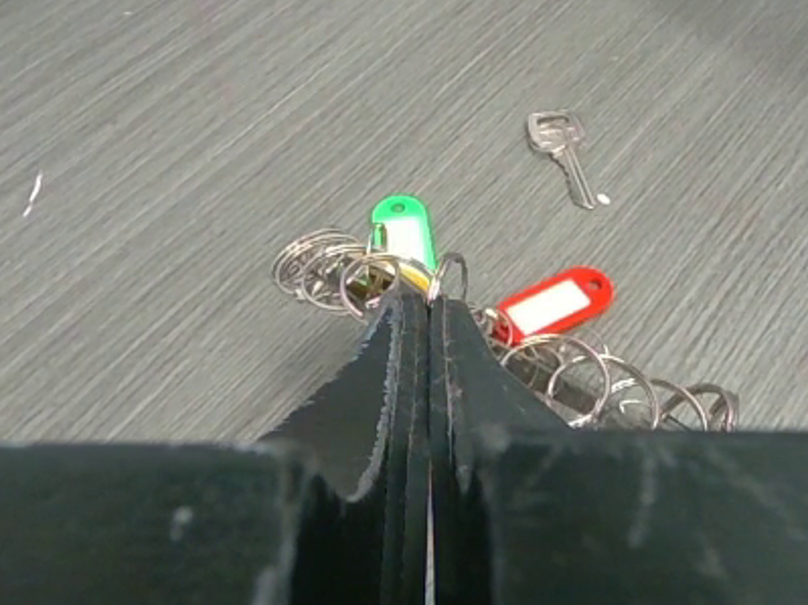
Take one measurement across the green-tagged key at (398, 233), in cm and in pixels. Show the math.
True size ≈ 2.4 cm
Opposite edges: (371, 233), (432, 233)
Size in pixels = 432 - 371 = 61 px
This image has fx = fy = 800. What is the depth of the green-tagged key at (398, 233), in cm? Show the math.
Depth = focal length × true size / size in pixels = 800 × 2.4 / 61 = 31.5 cm
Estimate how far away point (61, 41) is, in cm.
38.3
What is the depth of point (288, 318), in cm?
29.8
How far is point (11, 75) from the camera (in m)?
0.371
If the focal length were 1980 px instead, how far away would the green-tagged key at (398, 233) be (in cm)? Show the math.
Depth = focal length × true size / size in pixels = 1980 × 2.4 / 61 = 77.9 cm
